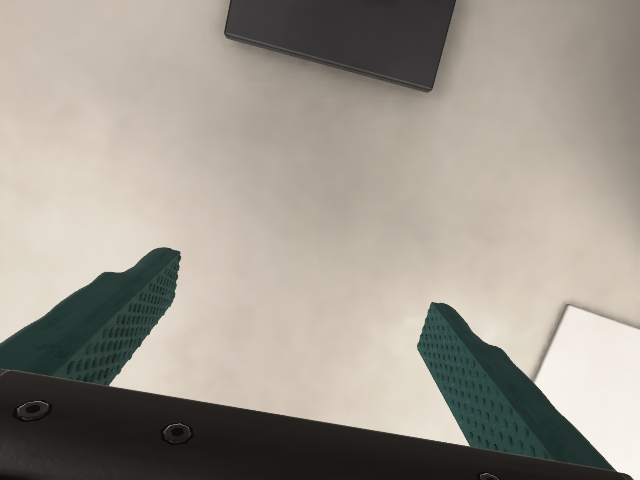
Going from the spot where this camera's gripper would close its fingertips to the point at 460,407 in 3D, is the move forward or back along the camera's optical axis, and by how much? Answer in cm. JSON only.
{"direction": "back", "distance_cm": 4.2}

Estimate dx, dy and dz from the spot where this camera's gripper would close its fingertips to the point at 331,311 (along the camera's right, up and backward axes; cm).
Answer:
(1.6, -3.0, -15.0)

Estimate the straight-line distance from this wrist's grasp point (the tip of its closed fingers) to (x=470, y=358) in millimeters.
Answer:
73

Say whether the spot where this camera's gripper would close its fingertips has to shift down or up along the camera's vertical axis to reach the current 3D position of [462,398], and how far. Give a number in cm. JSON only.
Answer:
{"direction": "down", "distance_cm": 2.7}

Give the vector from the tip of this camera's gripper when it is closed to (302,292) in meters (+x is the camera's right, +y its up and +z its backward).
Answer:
(-0.007, -0.014, -0.146)

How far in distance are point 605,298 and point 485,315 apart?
103 mm

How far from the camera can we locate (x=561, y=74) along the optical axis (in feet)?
1.04

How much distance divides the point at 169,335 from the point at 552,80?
357 mm

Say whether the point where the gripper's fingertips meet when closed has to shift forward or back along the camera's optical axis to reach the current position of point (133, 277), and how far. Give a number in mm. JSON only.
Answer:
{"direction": "back", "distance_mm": 47}

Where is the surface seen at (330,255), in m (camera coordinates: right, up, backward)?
(0.008, -0.012, -0.326)

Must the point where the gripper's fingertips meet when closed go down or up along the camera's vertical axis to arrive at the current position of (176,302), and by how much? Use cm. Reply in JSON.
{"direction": "down", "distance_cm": 2.2}

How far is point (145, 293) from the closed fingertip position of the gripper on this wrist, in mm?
69

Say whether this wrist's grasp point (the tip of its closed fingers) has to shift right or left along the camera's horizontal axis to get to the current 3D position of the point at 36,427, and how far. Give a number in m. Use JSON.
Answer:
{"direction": "left", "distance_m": 0.032}

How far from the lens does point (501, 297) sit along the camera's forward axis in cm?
34.1

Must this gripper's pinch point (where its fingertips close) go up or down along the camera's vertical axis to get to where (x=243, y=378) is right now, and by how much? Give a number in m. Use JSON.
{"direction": "down", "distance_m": 0.085}

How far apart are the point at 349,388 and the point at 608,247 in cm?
24.2

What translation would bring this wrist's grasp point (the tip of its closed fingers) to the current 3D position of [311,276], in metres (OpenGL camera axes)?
(0.000, -0.002, -0.144)

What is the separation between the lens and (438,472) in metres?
0.07

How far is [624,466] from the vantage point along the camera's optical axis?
0.37 metres

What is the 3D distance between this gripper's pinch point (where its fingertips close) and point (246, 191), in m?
0.15
